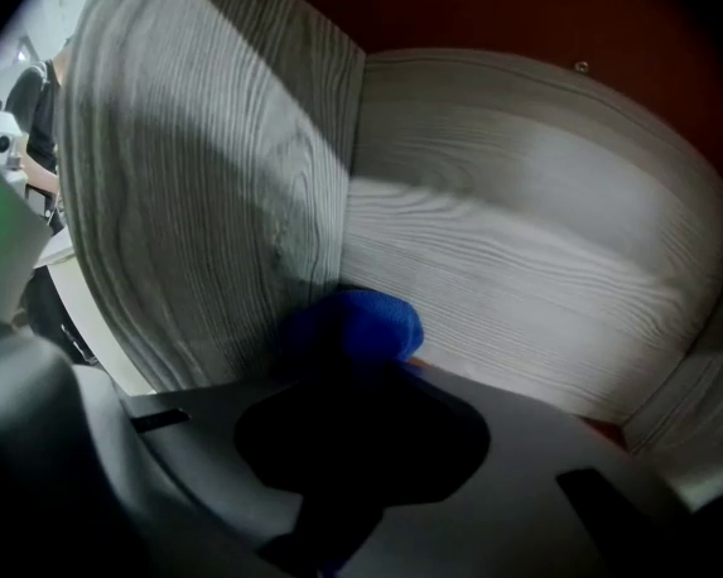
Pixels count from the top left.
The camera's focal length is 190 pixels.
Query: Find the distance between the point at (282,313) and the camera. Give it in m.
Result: roughly 0.124 m
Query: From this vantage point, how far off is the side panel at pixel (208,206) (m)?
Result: roughly 0.063 m
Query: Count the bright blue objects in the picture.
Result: There is one bright blue object.
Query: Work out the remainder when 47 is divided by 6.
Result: The remainder is 5.
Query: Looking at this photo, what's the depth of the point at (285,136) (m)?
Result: roughly 0.074 m
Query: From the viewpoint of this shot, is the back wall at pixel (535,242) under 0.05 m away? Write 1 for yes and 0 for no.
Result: 0
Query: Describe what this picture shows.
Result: A dark gripper reaches toward a blue item in the corner between grey wood-grained panels, with a reddish-brown surface above and a cluttered bright area at the far left.
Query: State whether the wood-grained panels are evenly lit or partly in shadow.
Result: The panels are partly in shadow.
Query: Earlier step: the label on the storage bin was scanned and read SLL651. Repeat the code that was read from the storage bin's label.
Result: The storage bin's label read SLL651.
